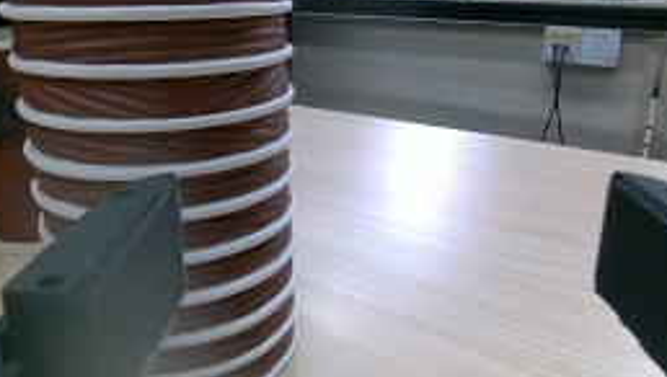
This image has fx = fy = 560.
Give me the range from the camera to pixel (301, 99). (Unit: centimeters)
181.4 cm or so.
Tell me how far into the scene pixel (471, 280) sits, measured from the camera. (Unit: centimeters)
About 27.0 cm from the camera.
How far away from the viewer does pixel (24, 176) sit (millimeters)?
About 274 mm.
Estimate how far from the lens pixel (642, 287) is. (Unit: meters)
It's about 0.085 m away.
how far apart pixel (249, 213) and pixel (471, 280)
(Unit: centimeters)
About 13.7 cm apart.
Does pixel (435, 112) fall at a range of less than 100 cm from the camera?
No
